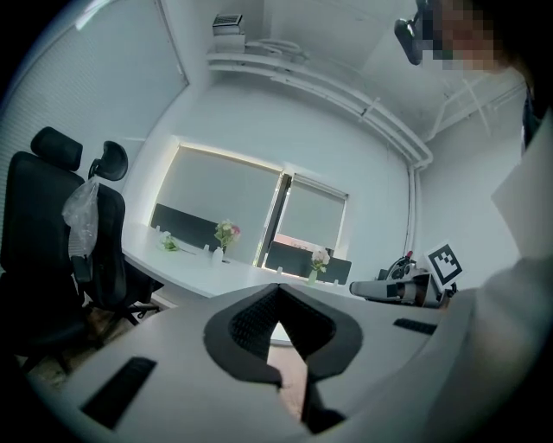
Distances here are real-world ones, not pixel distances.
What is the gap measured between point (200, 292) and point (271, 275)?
22.83 inches

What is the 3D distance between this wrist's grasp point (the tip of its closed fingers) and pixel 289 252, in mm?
978

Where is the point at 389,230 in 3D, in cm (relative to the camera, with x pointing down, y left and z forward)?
(11.6, -141.2, 134.0)

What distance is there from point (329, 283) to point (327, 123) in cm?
181.2

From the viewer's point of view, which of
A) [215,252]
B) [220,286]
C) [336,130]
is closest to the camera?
[220,286]

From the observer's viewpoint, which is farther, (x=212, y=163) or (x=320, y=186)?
(x=320, y=186)

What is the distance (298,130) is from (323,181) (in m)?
0.641

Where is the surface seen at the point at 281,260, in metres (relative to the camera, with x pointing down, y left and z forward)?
(0.328, -0.038, 1.053)

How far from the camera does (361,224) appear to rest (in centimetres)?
127.5

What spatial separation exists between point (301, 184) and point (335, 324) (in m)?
1.443

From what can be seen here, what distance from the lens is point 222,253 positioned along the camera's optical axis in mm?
766

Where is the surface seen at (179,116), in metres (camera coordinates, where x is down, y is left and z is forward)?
(-1.169, 1.083, 1.012)

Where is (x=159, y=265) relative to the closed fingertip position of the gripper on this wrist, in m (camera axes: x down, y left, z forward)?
(0.154, 0.560, 0.366)

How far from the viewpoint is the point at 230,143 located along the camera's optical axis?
1.161 metres

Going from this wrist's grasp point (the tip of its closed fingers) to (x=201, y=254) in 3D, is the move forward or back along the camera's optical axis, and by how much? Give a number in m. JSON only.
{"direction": "forward", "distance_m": 0.769}

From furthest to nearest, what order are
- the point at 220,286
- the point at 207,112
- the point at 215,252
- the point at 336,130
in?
the point at 336,130 > the point at 207,112 > the point at 215,252 > the point at 220,286

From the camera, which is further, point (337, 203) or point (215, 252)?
point (337, 203)

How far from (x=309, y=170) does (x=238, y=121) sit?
3.090ft

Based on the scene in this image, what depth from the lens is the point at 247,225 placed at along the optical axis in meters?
1.239

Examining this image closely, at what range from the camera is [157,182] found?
109.7 centimetres

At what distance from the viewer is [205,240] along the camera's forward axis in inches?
39.61

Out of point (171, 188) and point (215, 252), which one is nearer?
point (215, 252)

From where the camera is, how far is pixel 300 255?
1068mm

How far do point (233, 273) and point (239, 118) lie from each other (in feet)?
5.020

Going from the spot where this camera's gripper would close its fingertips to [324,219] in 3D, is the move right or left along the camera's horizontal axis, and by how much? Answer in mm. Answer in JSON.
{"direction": "right", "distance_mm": 526}

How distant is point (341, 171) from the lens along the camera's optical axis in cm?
129.6

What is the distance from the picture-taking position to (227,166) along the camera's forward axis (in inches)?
49.80
